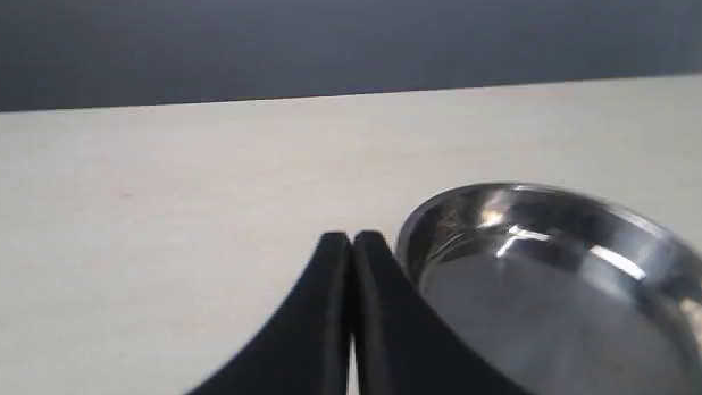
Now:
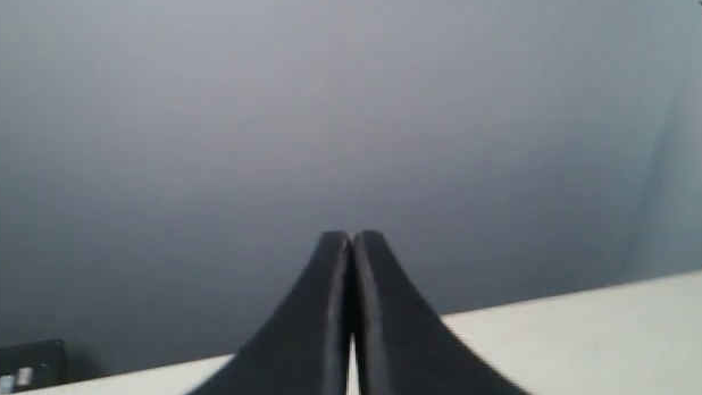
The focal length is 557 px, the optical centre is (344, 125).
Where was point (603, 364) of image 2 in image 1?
[627, 116]
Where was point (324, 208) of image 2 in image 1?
[360, 15]
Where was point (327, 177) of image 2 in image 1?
out of view
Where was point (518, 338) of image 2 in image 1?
[546, 98]
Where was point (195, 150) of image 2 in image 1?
out of view
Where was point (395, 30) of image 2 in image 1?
out of view
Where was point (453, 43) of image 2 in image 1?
out of view
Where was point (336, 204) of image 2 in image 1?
[373, 12]
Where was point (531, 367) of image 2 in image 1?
[557, 113]
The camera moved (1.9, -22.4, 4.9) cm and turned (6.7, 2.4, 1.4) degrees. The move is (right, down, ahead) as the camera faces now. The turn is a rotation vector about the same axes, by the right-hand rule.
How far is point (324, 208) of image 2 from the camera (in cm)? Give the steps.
Match in image 1: (360, 15)
Lens distortion: small
Corrected for the turn = (360, 15) rotated by (-6.7, -2.4, -1.4) degrees = (335, 81)
Shift in y = 81 − 208 = -127 px
Pixels from centre = 81 − 125 = -44 px
Depth = (focal length × move down − pixels from centre × move ahead) ÷ shift = (557 × (-22.4) − (-44) × 4.9) ÷ (-127) = (-12476.8 − (-215.6)) ÷ (-127) = -12261.2 ÷ (-127) = 96.5 cm
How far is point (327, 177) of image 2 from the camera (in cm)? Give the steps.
Match in image 1: out of view, so can't triangulate
Depth ≈ 95.3 cm
